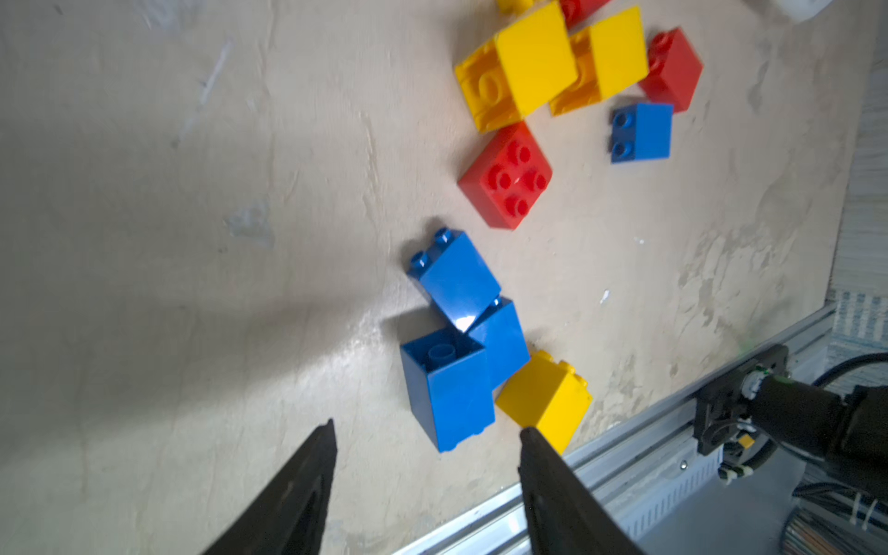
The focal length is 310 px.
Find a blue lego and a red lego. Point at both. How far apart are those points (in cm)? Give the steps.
Blue lego: at (643, 122), depth ~ 19.3 cm
Red lego: at (507, 178), depth ~ 14.5 cm
Difference in the image plane ~ 10.7 cm
Depth difference = 19.3 - 14.5 = 4.8 cm
Straight-line distance = sqrt(difference in the image plane**2 + depth difference**2) = sqrt(10.7**2 + 4.8**2) = 11.7 cm
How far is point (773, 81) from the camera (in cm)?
29.0
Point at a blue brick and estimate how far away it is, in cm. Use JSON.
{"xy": [445, 359], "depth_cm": 14.3}
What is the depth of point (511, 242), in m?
0.181
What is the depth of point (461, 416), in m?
0.142
